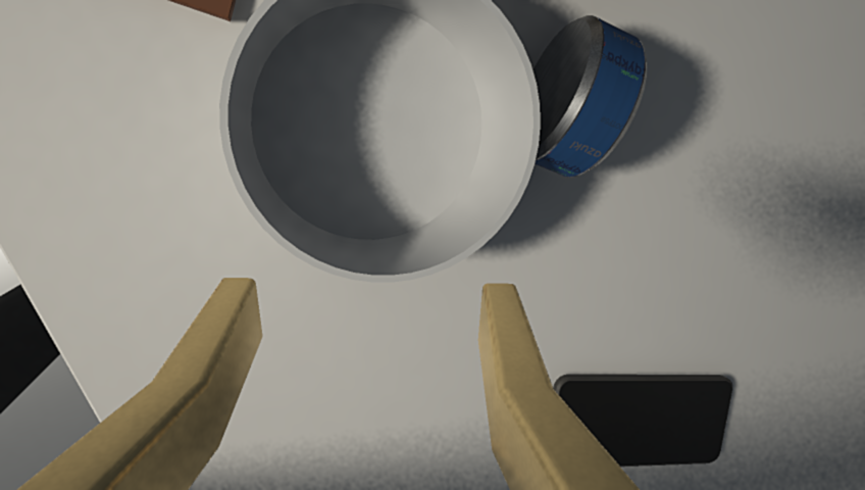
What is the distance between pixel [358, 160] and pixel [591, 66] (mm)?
142 millimeters.
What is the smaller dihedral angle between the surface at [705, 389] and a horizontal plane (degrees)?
0°.
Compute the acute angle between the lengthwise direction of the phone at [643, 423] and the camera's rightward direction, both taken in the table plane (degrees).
6°.
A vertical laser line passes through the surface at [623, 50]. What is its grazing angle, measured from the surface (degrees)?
56°.
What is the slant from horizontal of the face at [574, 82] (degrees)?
90°.
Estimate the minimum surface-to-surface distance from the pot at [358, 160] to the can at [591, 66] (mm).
5 millimeters.
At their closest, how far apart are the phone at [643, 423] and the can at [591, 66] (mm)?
147 millimeters.
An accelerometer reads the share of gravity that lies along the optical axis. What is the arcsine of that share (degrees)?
73°.
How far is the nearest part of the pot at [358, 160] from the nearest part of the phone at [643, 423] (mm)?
141 millimeters.
